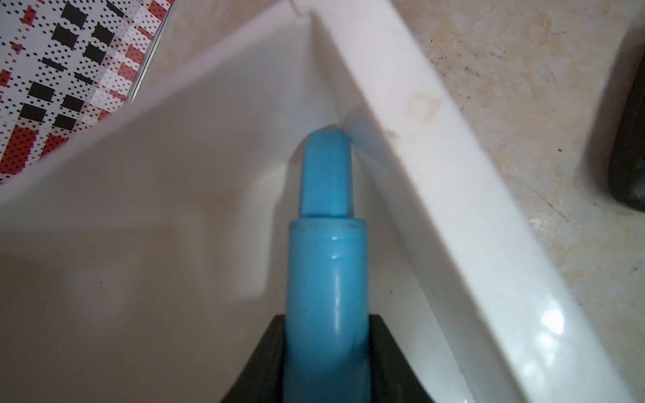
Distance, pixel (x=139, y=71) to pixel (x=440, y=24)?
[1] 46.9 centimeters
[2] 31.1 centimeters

[1] 46.9 centimeters

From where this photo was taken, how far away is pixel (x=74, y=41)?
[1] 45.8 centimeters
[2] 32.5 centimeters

[2] 32.5 centimeters

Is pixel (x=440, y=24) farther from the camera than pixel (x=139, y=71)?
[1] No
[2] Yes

[1] No

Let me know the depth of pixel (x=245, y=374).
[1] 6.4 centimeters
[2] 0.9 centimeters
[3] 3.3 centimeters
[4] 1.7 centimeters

[1] 6.4 centimeters

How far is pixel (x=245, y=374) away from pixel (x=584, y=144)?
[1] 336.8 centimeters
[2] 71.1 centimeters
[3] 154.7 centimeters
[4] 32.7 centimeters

[4] 32.7 centimeters

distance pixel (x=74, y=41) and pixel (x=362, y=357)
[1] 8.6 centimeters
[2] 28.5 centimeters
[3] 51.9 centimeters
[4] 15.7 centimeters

[3] 51.9 centimeters

